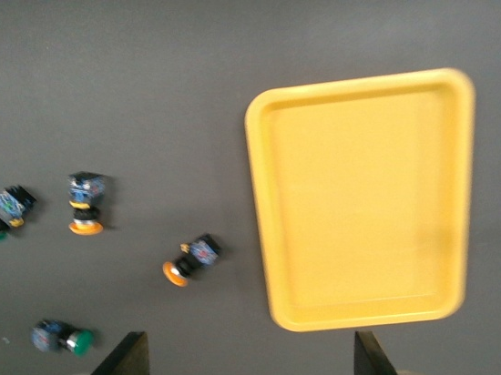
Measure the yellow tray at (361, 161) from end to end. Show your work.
Actual size ~ 33.6 cm
Opposite edges: (356, 79), (385, 323)
Size in the image = sqrt((385 - 356)**2 + (323 - 79)**2) = 246 px
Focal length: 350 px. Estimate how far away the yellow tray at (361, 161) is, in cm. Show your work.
Distance from the camera = focal length * actual size / size in the image = 350 * 33.6 / 246 = 47.8 cm
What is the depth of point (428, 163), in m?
0.457
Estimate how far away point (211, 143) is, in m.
0.461
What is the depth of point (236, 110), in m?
0.447
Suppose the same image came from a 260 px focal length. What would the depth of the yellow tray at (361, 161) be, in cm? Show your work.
Distance from the camera = focal length * actual size / size in the image = 260 * 33.6 / 246 = 35.5 cm
